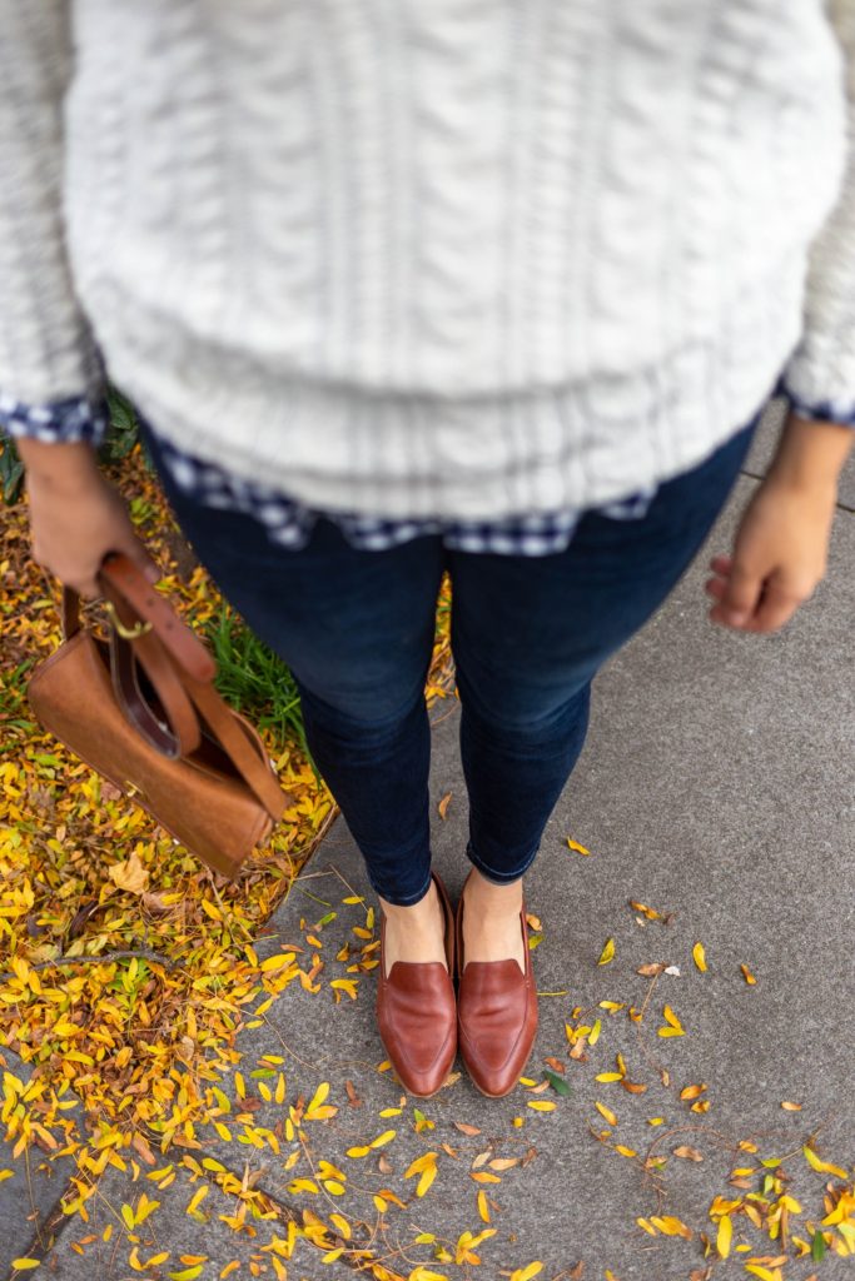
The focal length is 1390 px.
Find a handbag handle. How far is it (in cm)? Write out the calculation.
Pixel: (180, 668)
Edges: (99, 571), (283, 808)
Size in the image = √((283 − 99)² + (808 − 571)²) = 300 px
Real size ≈ 19.9 cm
Depth = focal length × real size ÷ size in the image = 1390 × 19.9 ÷ 300 = 92.2 cm
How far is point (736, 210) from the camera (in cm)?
69.5
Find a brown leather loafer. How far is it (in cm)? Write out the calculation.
Pixel: (418, 1011)
Edges: (418, 1096), (431, 872)
Size in the image = √((431 − 418)² + (1096 − 872)²) = 224 px
Real size ≈ 21.4 cm
Depth = focal length × real size ÷ size in the image = 1390 × 21.4 ÷ 224 = 132.8 cm
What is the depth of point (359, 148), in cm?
65.5
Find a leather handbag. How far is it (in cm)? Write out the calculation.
Pixel: (158, 722)
Edges: (63, 588), (250, 852)
Size in the image = √((250 − 63)² + (852 − 588)²) = 324 px
Real size ≈ 24.6 cm
Depth = focal length × real size ÷ size in the image = 1390 × 24.6 ÷ 324 = 105.5 cm
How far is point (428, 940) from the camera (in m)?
1.329
